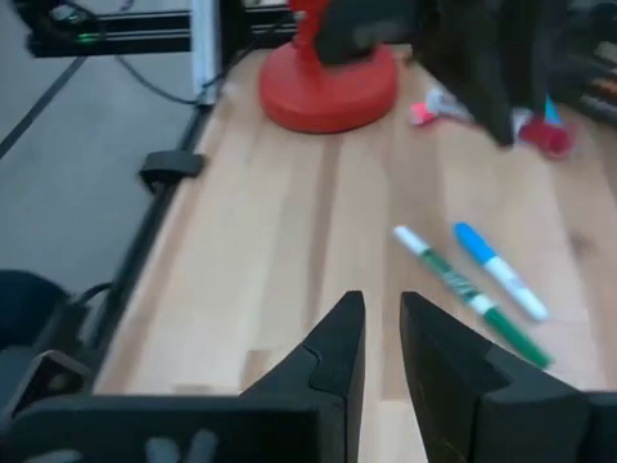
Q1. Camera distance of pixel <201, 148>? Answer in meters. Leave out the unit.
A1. 0.410

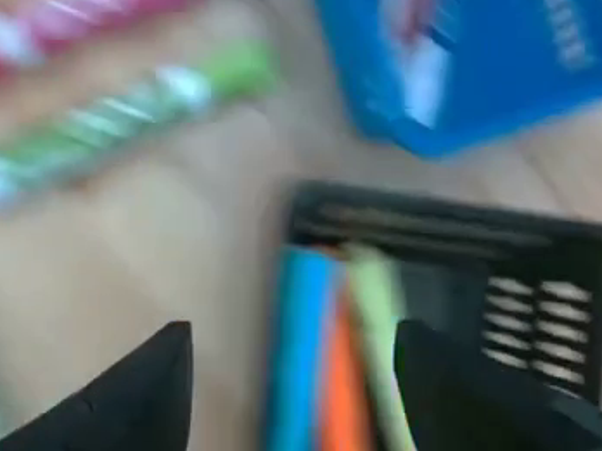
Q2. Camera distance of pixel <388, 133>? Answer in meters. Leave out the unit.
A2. 0.198

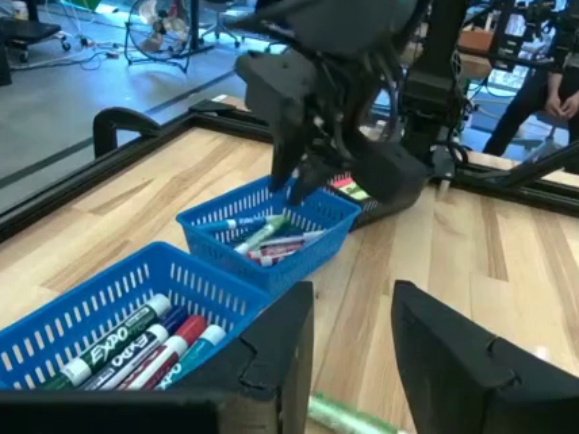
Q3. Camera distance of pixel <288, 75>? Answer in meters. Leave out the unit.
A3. 0.313

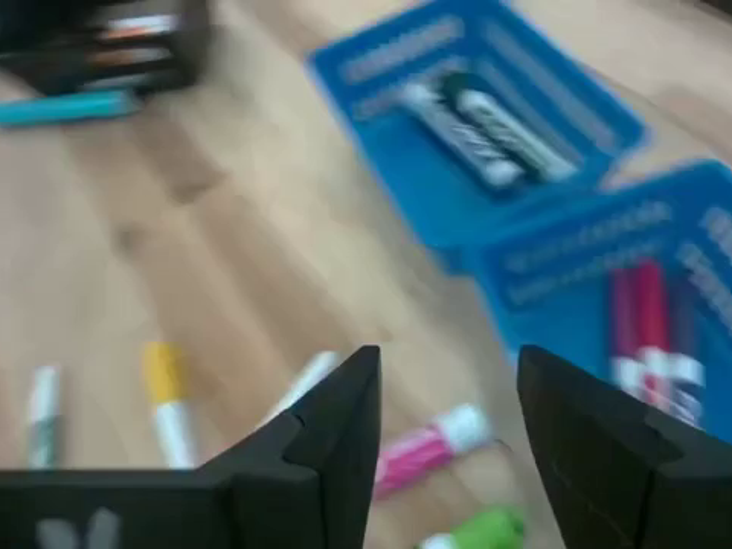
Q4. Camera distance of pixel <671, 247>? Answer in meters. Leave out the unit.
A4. 0.219

